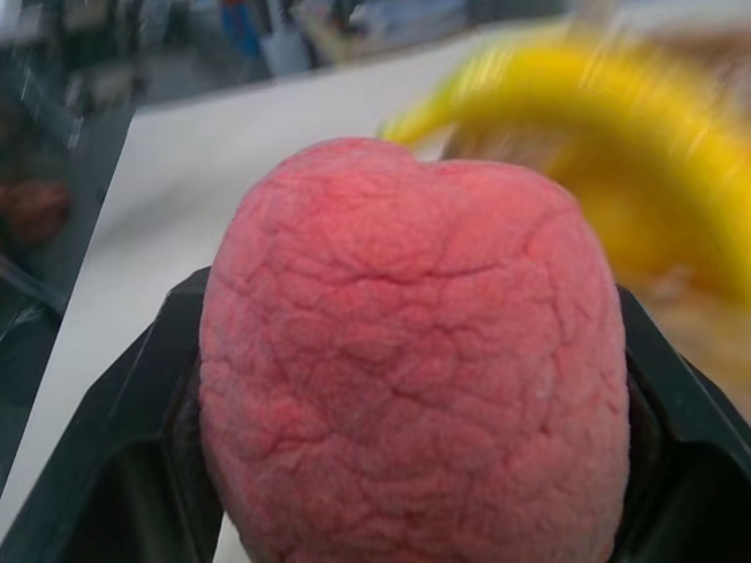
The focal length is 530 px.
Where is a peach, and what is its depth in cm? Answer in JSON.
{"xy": [411, 362], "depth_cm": 5.2}
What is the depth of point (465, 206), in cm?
5.7
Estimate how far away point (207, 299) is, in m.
0.064
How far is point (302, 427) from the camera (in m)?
0.053
